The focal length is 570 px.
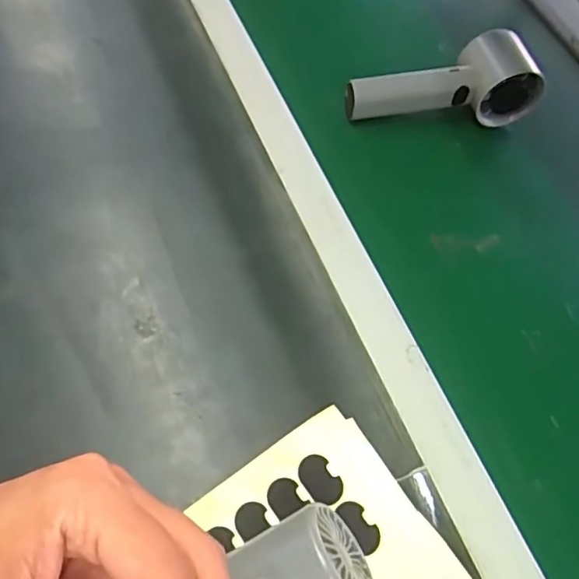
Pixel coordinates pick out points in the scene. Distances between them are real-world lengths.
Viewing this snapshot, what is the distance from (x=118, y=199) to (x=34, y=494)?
290 mm

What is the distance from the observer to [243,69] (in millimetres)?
492

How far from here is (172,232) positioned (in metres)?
0.413

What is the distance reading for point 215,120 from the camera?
1.497 feet

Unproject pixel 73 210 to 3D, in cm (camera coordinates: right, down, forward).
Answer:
(-15.9, -5.8, 41.7)

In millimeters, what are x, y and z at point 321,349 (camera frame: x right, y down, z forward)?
(21, 39, 371)

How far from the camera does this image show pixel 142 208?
16.63 inches

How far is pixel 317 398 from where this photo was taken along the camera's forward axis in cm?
35.4

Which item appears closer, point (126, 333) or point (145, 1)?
point (126, 333)

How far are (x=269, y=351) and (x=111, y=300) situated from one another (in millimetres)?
112

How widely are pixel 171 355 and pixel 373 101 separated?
10.12 inches

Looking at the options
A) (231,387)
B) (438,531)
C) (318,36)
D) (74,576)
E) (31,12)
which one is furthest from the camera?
(318,36)

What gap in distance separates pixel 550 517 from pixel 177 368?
0.316m

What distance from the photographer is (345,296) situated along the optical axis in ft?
1.269

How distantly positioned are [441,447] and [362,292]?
0.111 metres

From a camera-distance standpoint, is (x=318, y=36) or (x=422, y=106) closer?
(x=422, y=106)

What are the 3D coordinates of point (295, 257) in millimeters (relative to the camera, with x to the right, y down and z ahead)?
(4, -22, 400)

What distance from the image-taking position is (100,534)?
0.541 feet

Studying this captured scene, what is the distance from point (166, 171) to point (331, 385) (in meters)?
0.209

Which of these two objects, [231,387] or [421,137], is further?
[421,137]

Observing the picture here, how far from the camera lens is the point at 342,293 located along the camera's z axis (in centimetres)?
38.7

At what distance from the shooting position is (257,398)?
1.171 ft

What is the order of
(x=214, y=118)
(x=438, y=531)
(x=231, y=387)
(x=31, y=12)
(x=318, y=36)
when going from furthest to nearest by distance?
(x=318, y=36), (x=31, y=12), (x=214, y=118), (x=231, y=387), (x=438, y=531)
